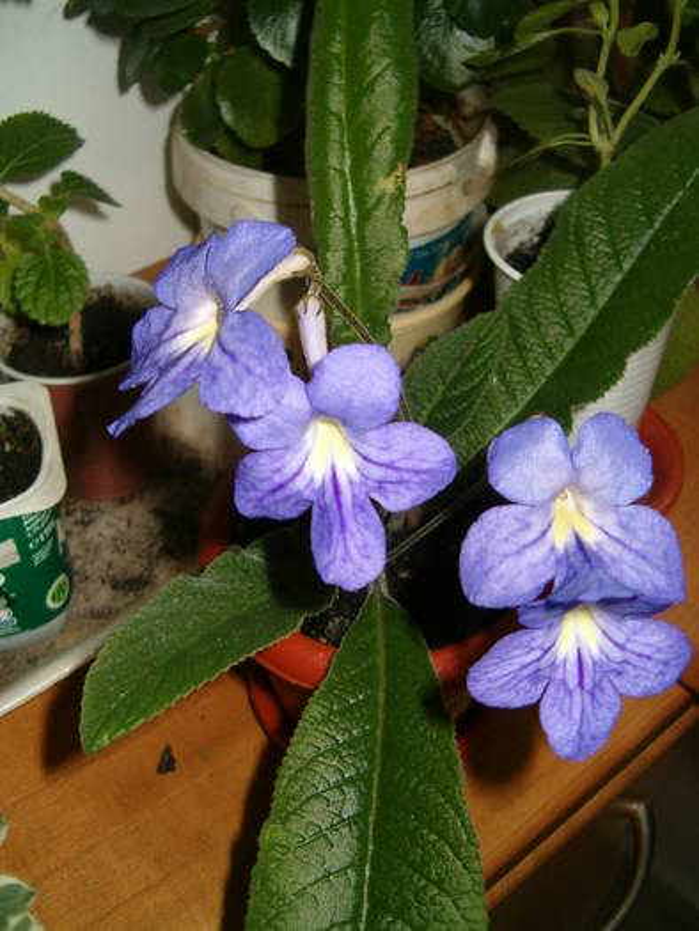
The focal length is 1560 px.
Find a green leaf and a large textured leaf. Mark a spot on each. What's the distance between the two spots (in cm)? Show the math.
Green leaf: pixel (369, 798), depth ≈ 37.8 cm
Large textured leaf: pixel (197, 633), depth ≈ 38.7 cm
Difference across the image ≈ 5.8 cm
Depth difference = 38.7 − 37.8 = 0.9 cm
Distance = √(difference across the image² + depth difference²) = √(5.8² + 0.9²) = 5.9 cm
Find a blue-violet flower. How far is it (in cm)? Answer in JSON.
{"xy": [341, 458], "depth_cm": 33.4}
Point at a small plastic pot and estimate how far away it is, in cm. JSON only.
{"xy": [506, 275], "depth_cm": 48.9}
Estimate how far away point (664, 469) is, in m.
0.49
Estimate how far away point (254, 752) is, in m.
0.48
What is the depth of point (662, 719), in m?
0.49
